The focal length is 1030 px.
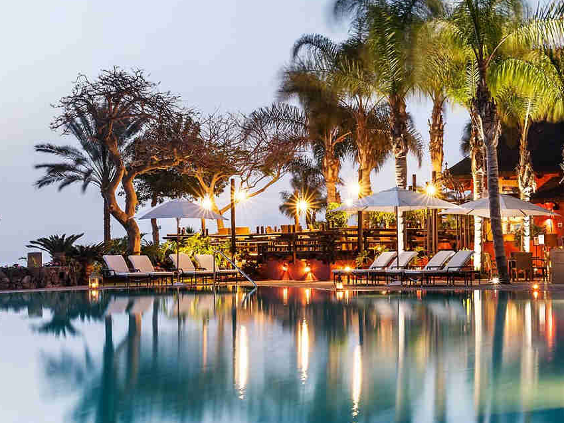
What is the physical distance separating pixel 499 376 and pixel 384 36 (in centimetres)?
1771

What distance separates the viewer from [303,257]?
28.4 metres

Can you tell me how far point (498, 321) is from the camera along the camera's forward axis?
1414 centimetres

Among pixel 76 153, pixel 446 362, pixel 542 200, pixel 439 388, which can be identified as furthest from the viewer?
pixel 76 153

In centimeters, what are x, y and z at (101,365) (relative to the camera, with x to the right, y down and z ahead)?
(-169, 144, 980)

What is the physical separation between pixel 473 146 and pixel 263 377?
18511 millimetres

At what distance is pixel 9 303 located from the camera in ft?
67.8

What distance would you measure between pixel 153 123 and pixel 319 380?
2286cm

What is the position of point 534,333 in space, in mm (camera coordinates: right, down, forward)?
(2988, 1444, 12243)

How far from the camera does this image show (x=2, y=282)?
25.3 metres

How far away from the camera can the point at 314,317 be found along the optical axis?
1525 centimetres

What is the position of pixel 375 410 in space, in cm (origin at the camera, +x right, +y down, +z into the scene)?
(62, 133, 695)

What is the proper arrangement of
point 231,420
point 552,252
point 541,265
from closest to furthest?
point 231,420
point 552,252
point 541,265

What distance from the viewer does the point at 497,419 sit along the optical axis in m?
6.59

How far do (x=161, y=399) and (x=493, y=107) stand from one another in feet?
55.0

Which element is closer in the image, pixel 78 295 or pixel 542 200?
pixel 78 295

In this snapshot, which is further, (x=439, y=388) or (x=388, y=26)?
(x=388, y=26)

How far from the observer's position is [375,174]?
116 ft

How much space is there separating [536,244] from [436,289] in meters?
8.64

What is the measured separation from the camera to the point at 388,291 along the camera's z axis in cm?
2192

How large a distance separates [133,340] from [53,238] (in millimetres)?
16919

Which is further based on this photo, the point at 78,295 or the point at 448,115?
the point at 448,115

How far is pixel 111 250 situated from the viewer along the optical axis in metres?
28.7
